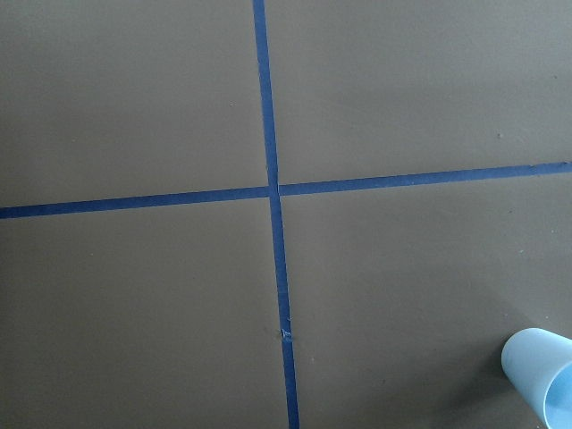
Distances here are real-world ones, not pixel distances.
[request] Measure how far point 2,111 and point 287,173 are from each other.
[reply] 256 mm
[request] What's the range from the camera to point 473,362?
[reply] 390 mm
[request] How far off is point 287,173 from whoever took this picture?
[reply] 372 mm
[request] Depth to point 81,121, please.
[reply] 365 mm
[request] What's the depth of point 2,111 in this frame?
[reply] 362 mm
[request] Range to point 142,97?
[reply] 364 mm
